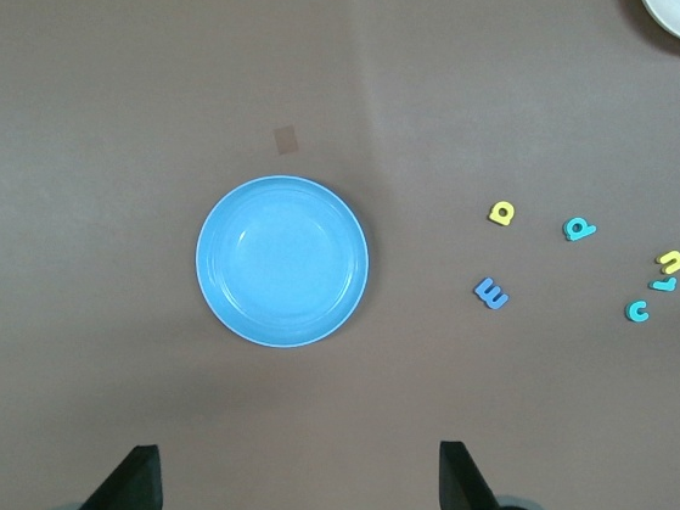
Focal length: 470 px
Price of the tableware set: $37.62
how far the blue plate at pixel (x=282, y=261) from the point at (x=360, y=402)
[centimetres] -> 19.9 centimeters
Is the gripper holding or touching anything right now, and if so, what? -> Nothing; it looks empty.
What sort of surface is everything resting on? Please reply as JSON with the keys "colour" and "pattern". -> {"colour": "greyish-brown", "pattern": "plain"}
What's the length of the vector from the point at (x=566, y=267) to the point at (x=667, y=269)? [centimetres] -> 11.6 centimeters
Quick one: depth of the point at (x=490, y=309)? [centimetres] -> 56.6 centimeters
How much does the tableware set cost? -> The tableware set costs $37.62.
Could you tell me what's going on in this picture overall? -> A round blue plate lies on a plain greyish-brown surface, with several small yellow and blue letter-shaped pieces scattered to its right. Part of a white round object shows in the top right corner, and two dark gripper fingers come in from the bottom edge.
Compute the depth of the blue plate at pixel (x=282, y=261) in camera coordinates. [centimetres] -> 55.9 centimeters
